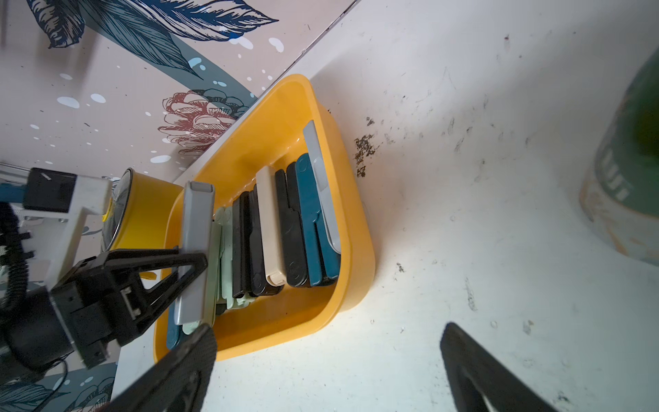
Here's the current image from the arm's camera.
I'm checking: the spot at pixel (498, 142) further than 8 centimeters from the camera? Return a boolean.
True
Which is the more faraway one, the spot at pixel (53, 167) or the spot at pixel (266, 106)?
The spot at pixel (53, 167).
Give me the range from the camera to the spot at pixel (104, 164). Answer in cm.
Roughly 65.2 centimeters.
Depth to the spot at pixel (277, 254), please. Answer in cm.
Roughly 25.8 centimeters.
